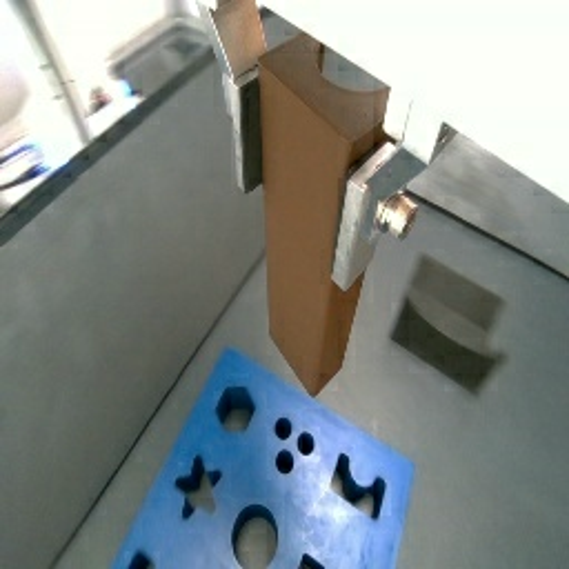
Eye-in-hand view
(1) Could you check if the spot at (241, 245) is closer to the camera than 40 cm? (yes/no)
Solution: No.
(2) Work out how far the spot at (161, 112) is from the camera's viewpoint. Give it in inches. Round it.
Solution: 17 in.
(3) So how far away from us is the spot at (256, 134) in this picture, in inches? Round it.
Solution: 5 in.
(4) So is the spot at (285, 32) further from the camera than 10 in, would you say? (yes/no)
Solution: Yes.
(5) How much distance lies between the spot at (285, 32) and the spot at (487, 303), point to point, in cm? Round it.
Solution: 45 cm.
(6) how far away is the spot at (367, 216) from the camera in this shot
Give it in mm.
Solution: 110 mm.
